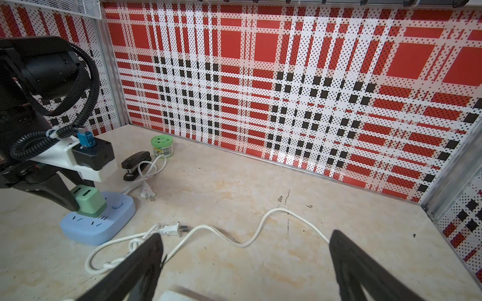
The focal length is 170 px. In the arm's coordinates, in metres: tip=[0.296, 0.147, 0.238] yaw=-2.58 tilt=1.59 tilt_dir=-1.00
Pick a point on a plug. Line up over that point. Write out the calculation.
Plug: pixel (87, 199)
Spot straight below the gripper: below the picture
Error right in the picture: about -0.239 m
Error up in the picture: about 0.147 m
Picture right, in the arm's axes = (cos(yaw), sin(yaw)) = (cos(-2.58), sin(-2.58)) = (-0.846, -0.533)
Picture up, in the arm's axes = (-sin(yaw), cos(yaw)) = (0.533, -0.846)
Move = error right * picture right + error up * picture up = -0.239 * (-0.846, -0.533) + 0.147 * (0.533, -0.846) = (0.281, 0.003) m
New position = tip + move = (0.296, 0.147) + (0.281, 0.003) = (0.577, 0.150) m
Distance to move = sqrt(0.281^2 + 0.003^2) = 0.281 m
Lined up already (within 0.02 m)? 0.281 >= 0.02, so no
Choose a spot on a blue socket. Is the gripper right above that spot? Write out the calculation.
Blue socket: pixel (104, 221)
Spot straight below the gripper: below the picture
Error right in the picture: about -0.250 m
Error up in the picture: about 0.173 m
Picture right, in the arm's axes = (cos(yaw), sin(yaw)) = (cos(-2.58), sin(-2.58)) = (-0.846, -0.533)
Picture up, in the arm's axes = (-sin(yaw), cos(yaw)) = (0.533, -0.846)
Move = error right * picture right + error up * picture up = -0.250 * (-0.846, -0.533) + 0.173 * (0.533, -0.846) = (0.304, -0.013) m
New position = tip + move = (0.296, 0.147) + (0.304, -0.013) = (0.600, 0.134) m
Distance to move = sqrt(0.304^2 + (-0.013)^2) = 0.304 m
Lined up (within 0.02 m)? 0.304 >= 0.02, so no
